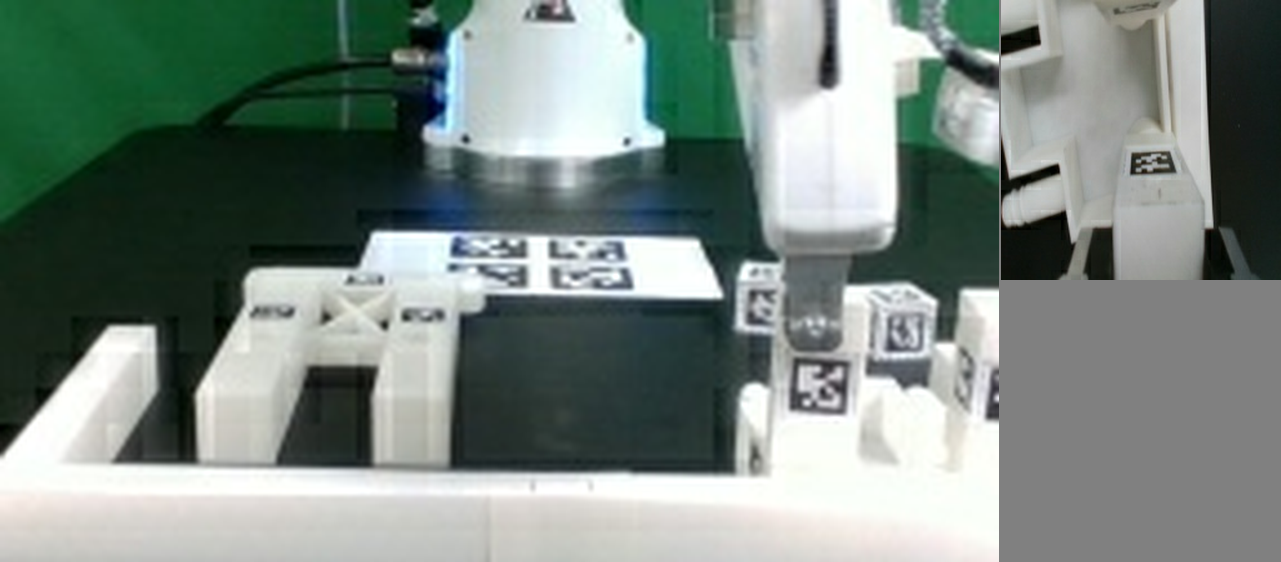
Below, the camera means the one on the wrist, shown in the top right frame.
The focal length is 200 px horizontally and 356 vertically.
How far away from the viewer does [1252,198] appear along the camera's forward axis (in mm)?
167

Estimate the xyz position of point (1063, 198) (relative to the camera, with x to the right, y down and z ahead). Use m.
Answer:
(-0.054, 0.023, 0.136)

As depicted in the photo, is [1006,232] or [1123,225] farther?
[1006,232]

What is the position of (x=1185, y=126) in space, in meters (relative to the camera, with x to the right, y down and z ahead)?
(0.027, -0.004, 0.124)

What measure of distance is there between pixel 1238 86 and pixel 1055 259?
0.17 metres

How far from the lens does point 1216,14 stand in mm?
146

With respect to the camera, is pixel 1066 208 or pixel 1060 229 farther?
pixel 1060 229

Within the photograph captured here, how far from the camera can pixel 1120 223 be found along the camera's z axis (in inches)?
2.49

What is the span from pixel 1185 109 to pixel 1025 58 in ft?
0.32

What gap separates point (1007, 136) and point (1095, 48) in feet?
0.21

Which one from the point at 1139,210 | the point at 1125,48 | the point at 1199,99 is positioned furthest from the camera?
the point at 1125,48

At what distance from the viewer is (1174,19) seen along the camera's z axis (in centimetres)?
11.8

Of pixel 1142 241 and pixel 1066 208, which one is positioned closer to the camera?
pixel 1142 241

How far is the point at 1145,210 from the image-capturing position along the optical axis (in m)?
0.06

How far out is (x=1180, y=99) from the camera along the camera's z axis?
0.12 m

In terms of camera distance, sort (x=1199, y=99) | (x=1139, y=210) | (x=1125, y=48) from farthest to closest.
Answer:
(x=1125, y=48) → (x=1199, y=99) → (x=1139, y=210)

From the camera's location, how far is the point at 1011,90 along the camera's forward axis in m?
0.13

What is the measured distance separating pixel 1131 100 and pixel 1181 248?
0.09 metres

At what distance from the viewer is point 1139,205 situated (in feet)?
0.21

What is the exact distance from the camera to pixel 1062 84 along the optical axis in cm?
14.3

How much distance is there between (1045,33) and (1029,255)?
104 millimetres

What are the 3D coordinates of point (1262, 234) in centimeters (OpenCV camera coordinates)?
(10.4, 4.7, 17.2)

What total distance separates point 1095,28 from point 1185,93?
6.8 cm
